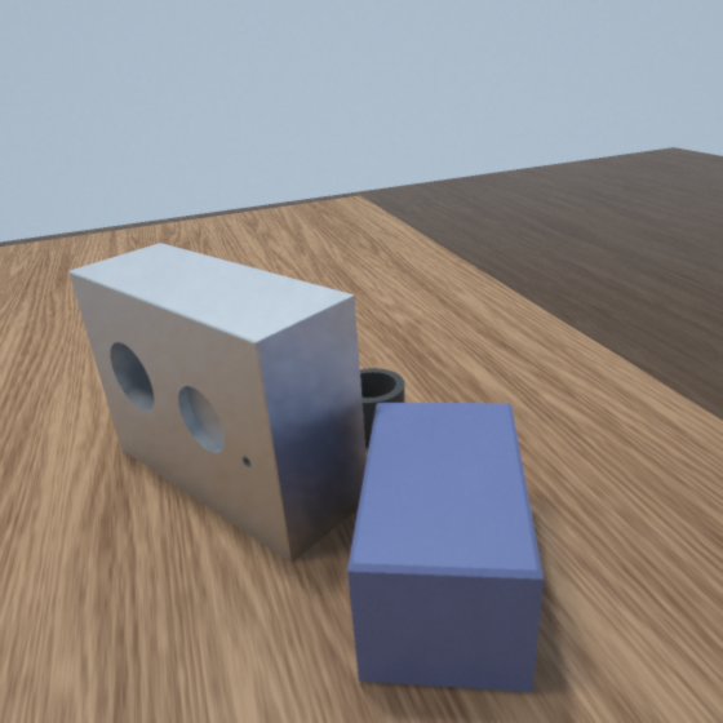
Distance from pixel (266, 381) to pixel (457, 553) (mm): 75 mm
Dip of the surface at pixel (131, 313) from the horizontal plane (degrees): 90 degrees
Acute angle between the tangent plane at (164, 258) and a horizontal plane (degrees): 0 degrees
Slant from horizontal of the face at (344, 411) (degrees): 90 degrees
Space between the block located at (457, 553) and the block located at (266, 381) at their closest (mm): 5 mm
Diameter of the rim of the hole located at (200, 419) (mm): 27 mm
